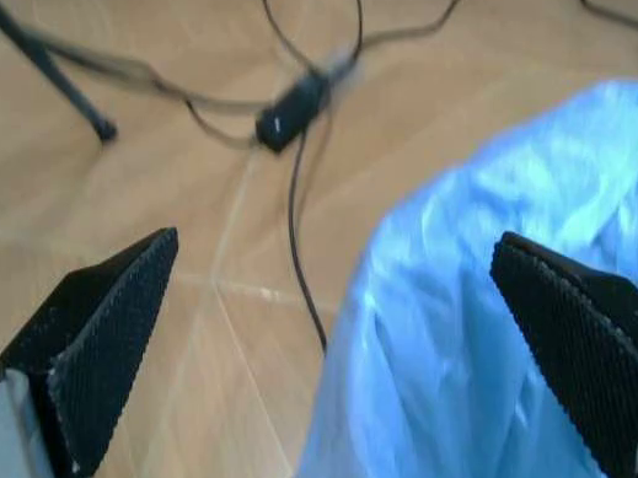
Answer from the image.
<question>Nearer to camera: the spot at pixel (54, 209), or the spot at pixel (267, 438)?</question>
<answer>spot at pixel (267, 438)</answer>
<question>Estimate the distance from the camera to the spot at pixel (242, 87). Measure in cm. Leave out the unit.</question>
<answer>70.8</answer>
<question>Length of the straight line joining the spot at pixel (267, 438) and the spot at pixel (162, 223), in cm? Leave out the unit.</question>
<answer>29.6</answer>
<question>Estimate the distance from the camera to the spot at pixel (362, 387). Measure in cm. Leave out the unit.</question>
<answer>18.1</answer>
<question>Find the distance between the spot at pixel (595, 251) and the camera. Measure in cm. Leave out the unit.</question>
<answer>22.5</answer>
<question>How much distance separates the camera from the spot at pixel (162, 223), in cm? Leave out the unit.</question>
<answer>58.1</answer>
